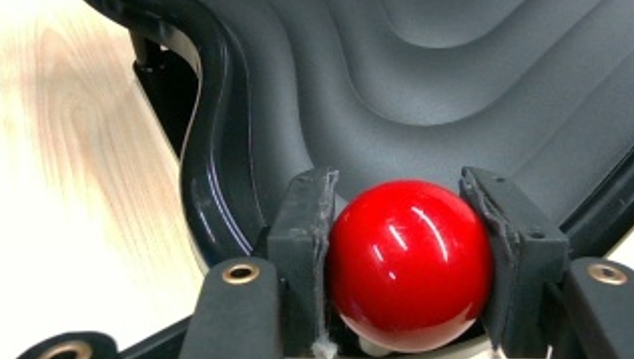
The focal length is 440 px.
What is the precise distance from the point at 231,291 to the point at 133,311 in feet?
0.56

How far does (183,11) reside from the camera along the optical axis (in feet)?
0.57

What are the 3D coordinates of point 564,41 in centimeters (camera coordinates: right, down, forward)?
(9.5, -5.3, 15.7)

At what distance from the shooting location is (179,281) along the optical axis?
0.736 feet

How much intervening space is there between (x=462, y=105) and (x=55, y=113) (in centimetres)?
25.3

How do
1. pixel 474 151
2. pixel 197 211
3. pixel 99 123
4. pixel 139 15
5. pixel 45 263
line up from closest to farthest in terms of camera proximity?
pixel 197 211, pixel 474 151, pixel 139 15, pixel 45 263, pixel 99 123

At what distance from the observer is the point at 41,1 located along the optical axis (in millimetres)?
365

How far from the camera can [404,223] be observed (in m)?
0.08

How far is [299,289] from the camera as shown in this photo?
75 mm

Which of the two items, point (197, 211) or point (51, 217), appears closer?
point (197, 211)

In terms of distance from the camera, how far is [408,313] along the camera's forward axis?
7.5cm

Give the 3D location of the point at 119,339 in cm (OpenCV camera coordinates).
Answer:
(-8.9, 7.3, 20.6)

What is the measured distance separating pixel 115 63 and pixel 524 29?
0.905ft

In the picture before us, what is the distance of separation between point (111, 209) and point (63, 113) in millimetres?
86

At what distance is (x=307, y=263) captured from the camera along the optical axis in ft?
0.24

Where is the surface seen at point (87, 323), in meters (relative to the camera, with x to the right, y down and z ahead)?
(-0.104, 0.066, 0.209)

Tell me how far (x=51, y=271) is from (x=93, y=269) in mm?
19

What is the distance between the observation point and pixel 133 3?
0.18 metres

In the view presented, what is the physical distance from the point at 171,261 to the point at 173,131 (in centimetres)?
9.0

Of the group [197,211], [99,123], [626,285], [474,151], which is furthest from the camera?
[99,123]

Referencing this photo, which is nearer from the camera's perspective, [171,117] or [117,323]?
[117,323]

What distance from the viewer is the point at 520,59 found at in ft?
0.54
